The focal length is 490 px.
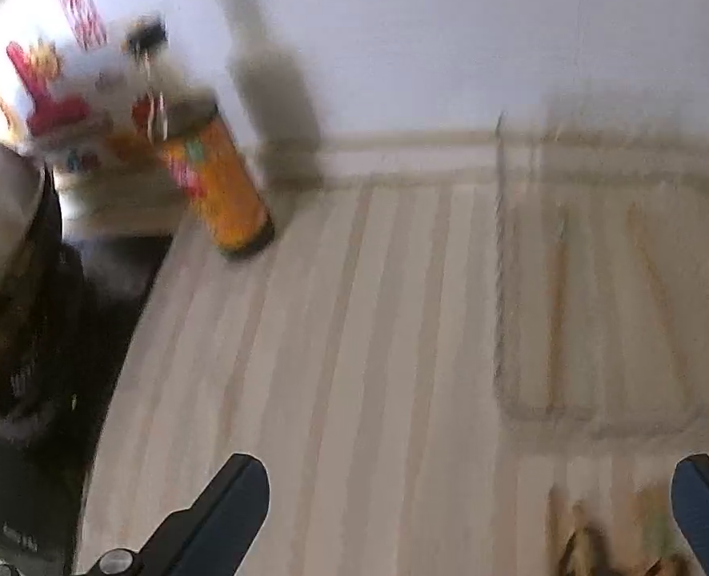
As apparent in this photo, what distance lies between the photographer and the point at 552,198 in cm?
42.8

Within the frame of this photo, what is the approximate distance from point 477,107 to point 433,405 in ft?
0.873

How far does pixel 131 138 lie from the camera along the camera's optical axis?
521mm

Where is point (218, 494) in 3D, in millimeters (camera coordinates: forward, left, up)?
(91, 29, -40)

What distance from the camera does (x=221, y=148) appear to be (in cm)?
38.7

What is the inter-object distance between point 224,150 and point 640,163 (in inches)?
15.06

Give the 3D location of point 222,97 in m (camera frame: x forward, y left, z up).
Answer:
(0.458, 0.141, 0.190)

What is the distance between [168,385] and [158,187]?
10.45 inches

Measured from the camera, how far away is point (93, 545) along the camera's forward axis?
347mm

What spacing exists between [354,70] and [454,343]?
0.836 ft

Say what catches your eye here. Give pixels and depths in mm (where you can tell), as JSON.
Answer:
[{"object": "clear plastic tray", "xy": [608, 324]}, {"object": "soy sauce bottle", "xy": [216, 180], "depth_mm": 399}]

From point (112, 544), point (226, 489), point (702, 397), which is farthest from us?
point (112, 544)

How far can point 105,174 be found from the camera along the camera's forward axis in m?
0.577

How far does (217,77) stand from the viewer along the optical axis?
43.7cm

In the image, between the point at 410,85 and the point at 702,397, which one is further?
the point at 410,85

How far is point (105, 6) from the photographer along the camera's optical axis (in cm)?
37.2

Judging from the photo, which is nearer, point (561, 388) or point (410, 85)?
point (561, 388)

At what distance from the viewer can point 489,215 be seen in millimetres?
437
